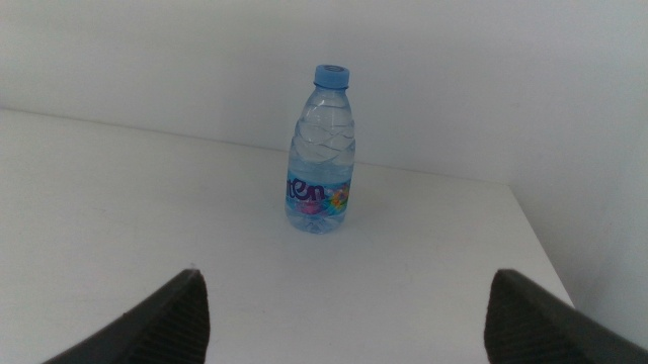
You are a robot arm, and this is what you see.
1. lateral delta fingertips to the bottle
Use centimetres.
Left: 0.9 cm
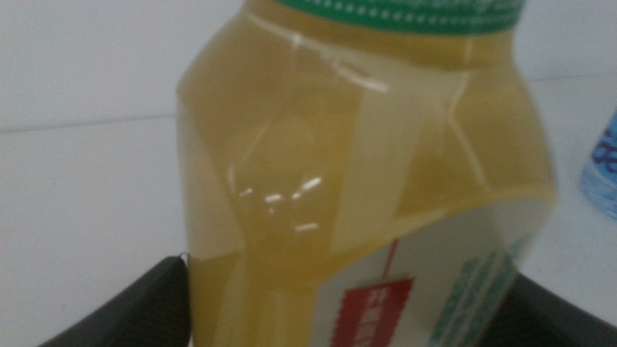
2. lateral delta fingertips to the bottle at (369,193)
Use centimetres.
Right: 3.6 cm
